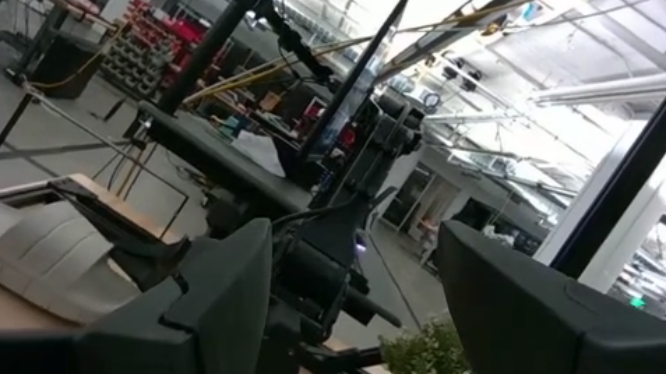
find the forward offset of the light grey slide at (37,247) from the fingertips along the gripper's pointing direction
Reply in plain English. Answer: To be level with the light grey slide at (37,247), the gripper must still advance 244mm.
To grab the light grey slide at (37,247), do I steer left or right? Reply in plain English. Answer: To line up with the light grey slide at (37,247), the gripper must shift left.
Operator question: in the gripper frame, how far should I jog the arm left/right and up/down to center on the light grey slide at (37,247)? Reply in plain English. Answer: To center the light grey slide at (37,247) on the tool axis, the gripper moves 254mm to the left and 151mm down.
